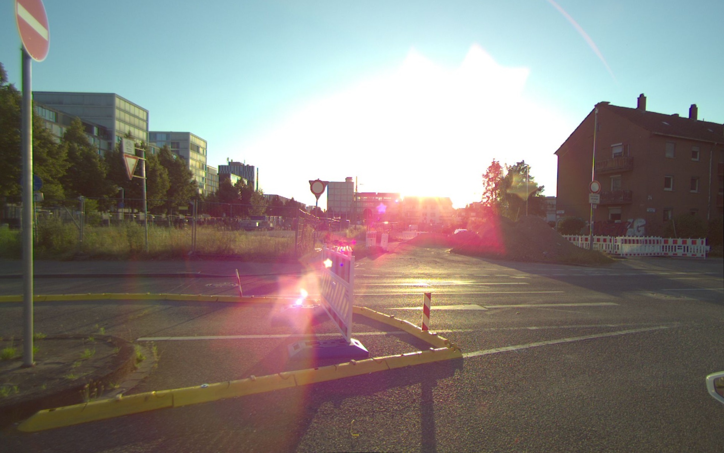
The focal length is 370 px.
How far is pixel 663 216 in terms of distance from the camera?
32.4 m

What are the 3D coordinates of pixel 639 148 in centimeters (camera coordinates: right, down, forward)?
(2358, -668, 3187)

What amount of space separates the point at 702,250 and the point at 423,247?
16.4 metres

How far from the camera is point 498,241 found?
20112mm

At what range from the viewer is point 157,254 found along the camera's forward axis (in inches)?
491

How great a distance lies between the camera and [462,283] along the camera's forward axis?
952cm

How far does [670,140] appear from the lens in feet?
107

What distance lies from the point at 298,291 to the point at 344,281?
12.1 ft

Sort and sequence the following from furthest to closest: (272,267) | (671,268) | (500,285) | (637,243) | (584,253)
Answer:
(637,243)
(584,253)
(671,268)
(272,267)
(500,285)

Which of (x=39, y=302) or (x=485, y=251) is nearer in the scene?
(x=39, y=302)

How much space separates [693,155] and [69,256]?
45.7 meters

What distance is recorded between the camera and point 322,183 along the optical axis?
48.0 feet

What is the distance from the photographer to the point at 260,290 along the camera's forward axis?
7717mm

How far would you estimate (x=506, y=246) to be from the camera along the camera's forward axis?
63.3ft

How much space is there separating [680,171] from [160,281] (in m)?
41.5

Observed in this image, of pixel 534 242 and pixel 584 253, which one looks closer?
pixel 584 253

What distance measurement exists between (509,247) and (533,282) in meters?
9.47

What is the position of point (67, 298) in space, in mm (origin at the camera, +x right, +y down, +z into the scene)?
(-5238, 1175, 6534)

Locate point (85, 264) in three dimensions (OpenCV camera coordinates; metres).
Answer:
(-7.89, 0.96, 10.48)

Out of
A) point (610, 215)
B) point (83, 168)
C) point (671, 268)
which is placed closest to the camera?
point (671, 268)

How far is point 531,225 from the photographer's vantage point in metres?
21.8

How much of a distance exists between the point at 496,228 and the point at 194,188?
2667 inches
